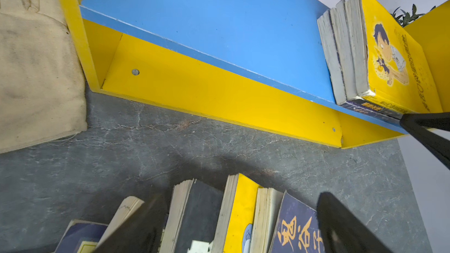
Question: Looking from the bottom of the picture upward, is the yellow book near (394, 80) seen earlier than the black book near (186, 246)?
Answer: no

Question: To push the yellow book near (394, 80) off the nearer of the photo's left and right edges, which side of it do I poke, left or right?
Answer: left

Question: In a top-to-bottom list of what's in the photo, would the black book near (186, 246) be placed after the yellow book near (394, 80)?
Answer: yes

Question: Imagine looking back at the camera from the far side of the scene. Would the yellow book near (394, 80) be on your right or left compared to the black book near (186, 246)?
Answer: left

